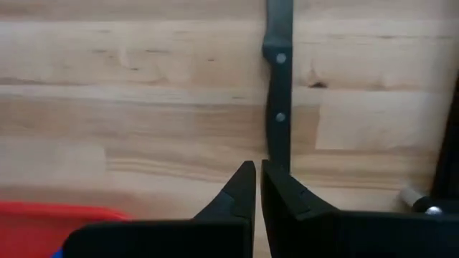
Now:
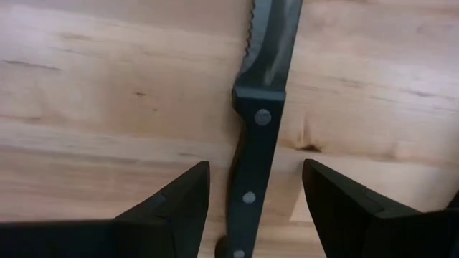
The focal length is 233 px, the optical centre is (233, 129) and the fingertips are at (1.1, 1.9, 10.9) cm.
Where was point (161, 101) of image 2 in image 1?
[223, 63]
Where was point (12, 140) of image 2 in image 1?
[141, 97]
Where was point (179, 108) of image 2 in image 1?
[232, 66]
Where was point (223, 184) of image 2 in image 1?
[262, 118]
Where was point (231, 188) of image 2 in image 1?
[267, 116]
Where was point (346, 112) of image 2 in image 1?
[338, 56]
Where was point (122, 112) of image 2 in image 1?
[201, 73]
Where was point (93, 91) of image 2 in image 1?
[186, 62]
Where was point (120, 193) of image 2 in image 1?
[199, 131]
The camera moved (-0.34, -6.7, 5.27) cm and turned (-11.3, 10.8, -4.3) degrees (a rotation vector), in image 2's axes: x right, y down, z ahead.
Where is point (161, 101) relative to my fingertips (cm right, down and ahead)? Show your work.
Same point in image 1: (223, 63)
Lens distortion: small
Without the rotation = (223, 63) rotated by (11.3, -10.8, 4.3) degrees = (183, 5)
Shift in y = 5 - 101 = -96 px
Pixels from centre = 5 - 129 = -124 px
Depth = (focal length · move down - pixels from centre · move ahead) / shift = (233 · (-6.7) - (-124) · 5.27) / (-96) = (-1561.1 - (-653.48)) / (-96) = -907.62 / (-96) = 9.5 cm
Right of the camera = (x - centre x) · depth / focal length = (161 - 233) · 9.5 / 233 = -2.9 cm
Down from the camera = (y - centre y) · depth / focal length = (101 - 129) · 9.5 / 233 = -1.1 cm
Offset = (right, down, depth) - fingertips = (-2.9, -1.1, 9.5) - (1.1, 1.9, 10.9) = (-4.0, -3.0, -1.4) cm
Between the fingers? no
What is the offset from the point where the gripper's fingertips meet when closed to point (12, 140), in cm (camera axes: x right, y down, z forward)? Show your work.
Same point in image 1: (141, 97)
Lens distortion: small
Without the rotation = (141, 97) rotated by (11.3, -10.8, 4.3) degrees = (83, 32)
Shift in y = 32 - 140 = -108 px
Pixels from centre = 32 - 129 = -97 px
Depth = (focal length · move down - pixels from centre · move ahead) / shift = (233 · (-6.7) - (-97) · 5.27) / (-108) = (-1561.1 - (-511.19)) / (-108) = -1049.91 / (-108) = 9.7 cm
Right of the camera ≈ -9.4 cm
Down from the camera ≈ 0.5 cm
Offset = (right, down, depth) - fingertips = (-9.4, 0.5, 9.7) - (1.1, 1.9, 10.9) = (-10.5, -1.4, -1.2) cm
Between the fingers? no
